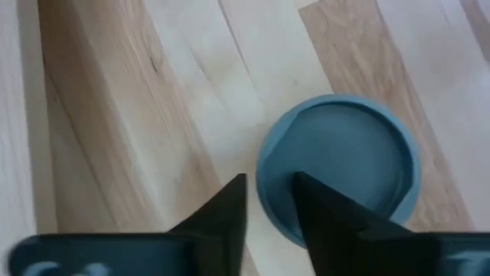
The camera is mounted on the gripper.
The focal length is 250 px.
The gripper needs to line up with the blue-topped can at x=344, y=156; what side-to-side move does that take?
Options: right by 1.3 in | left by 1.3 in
right by 1.3 in
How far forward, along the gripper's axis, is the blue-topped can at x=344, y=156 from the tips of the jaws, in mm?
6 mm
